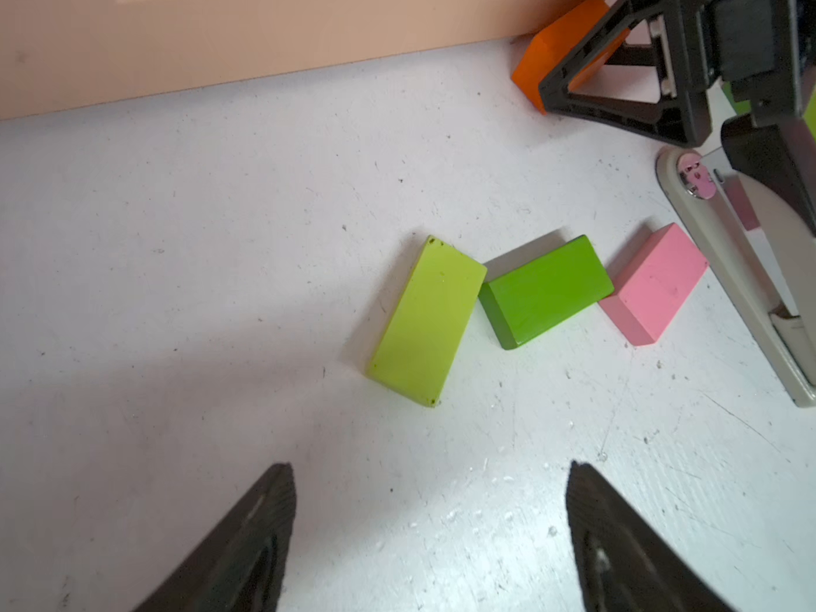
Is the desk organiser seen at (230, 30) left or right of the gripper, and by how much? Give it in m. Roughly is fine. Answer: left 0.07
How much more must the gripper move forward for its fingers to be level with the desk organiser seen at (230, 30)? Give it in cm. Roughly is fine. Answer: 11
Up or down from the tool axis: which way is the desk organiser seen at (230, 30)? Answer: up
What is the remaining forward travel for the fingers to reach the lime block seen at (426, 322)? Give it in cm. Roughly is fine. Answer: 7
